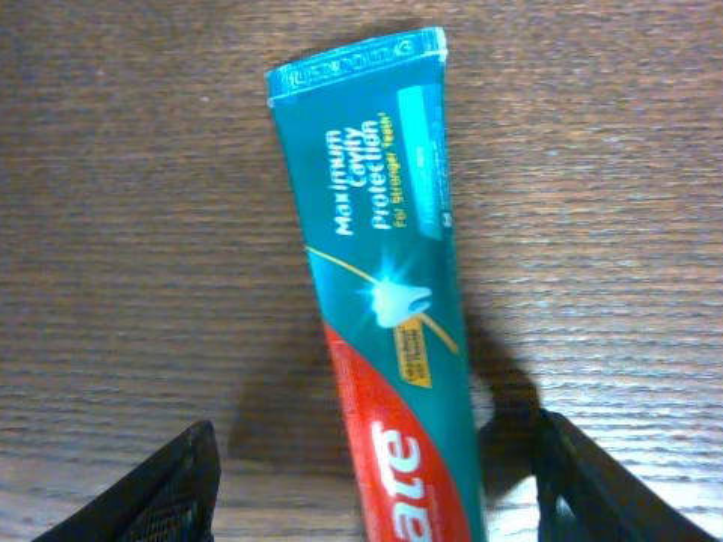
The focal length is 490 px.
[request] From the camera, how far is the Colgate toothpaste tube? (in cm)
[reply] 9 centimetres
